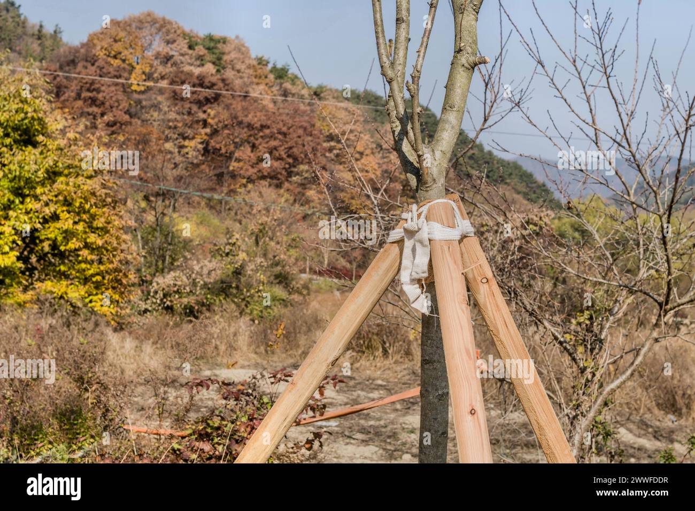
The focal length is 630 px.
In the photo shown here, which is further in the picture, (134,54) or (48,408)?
(134,54)

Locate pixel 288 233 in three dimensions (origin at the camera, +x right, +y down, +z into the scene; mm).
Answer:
(-1134, -420, 12203)

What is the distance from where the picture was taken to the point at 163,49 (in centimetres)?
2194

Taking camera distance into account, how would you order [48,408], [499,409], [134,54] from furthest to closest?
[134,54], [499,409], [48,408]

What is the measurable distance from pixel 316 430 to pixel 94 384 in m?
1.91

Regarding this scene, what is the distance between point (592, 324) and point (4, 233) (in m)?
6.73

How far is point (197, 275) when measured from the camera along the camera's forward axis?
32.3 ft

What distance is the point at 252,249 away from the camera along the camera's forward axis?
1093 cm

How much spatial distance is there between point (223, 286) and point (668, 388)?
656cm

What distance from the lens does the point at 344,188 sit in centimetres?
1425

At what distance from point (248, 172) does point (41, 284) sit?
10.1 meters

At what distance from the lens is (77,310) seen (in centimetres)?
828

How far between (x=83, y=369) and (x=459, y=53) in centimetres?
426

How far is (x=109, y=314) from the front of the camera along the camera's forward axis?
8289 millimetres

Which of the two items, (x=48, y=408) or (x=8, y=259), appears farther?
(x=8, y=259)

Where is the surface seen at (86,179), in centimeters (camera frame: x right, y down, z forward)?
(-326, -95, 787)

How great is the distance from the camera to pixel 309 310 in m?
9.70

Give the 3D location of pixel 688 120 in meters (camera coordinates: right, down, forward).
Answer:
(1.41, -0.56, 2.60)

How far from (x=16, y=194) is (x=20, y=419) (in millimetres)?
3829

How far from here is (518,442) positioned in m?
5.55

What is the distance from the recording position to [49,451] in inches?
168

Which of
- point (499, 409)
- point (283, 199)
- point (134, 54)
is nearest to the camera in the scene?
point (499, 409)

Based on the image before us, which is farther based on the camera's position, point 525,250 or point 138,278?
point 138,278
